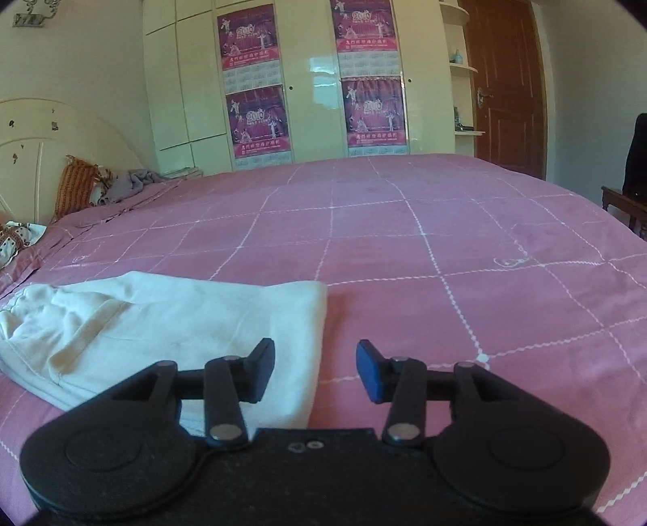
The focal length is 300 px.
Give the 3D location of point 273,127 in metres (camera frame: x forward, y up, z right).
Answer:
(1.767, 0.954, -0.287)

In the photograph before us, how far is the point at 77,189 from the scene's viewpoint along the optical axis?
0.991m

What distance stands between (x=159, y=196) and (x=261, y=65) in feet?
3.679

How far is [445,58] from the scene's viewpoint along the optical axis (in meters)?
1.461

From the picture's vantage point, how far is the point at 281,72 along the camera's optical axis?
1580 mm

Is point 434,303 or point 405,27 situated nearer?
point 434,303

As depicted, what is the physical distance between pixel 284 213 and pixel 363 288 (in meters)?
0.327

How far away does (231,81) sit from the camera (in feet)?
5.271

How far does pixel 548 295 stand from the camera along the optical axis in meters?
0.262

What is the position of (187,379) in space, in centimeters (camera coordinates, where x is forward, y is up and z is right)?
(8.5, -3.3, -4.1)

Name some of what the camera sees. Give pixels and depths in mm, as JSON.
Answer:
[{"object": "wardrobe", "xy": [307, 81], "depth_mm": 1609}]

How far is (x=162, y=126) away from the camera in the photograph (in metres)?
1.746

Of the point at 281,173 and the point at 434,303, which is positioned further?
the point at 281,173

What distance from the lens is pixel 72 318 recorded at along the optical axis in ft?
1.100

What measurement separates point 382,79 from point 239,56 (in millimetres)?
931

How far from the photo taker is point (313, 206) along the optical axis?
611 millimetres

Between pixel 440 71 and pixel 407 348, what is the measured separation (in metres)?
2.030

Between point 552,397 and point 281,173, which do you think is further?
point 281,173
